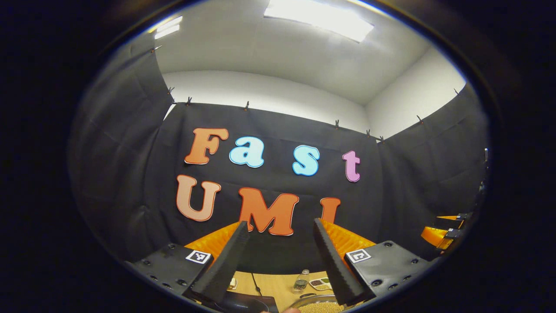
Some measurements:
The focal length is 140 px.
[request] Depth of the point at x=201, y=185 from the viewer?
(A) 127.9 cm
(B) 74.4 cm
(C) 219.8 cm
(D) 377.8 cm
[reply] B
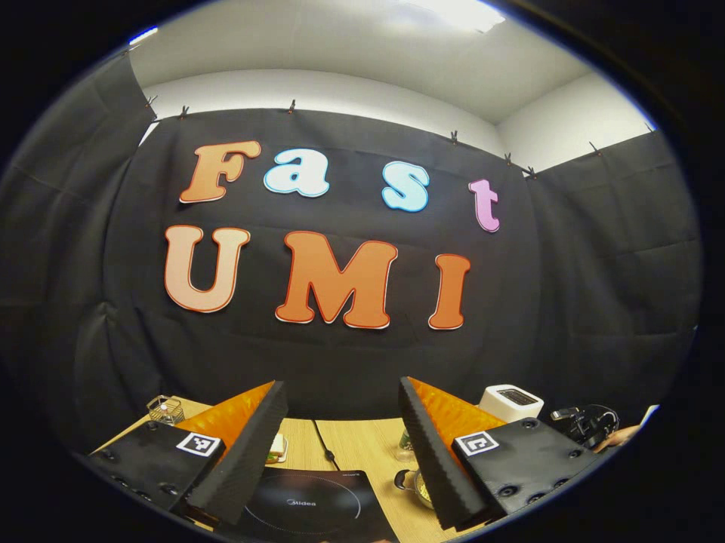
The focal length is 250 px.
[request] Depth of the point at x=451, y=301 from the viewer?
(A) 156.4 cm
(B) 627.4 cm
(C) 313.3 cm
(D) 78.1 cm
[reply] D
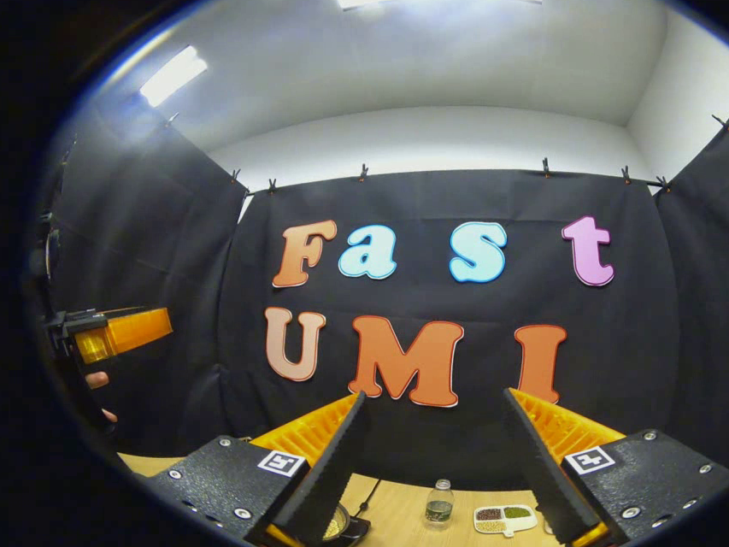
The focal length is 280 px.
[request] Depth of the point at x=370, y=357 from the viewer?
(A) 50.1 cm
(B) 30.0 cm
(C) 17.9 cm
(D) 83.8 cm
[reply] D
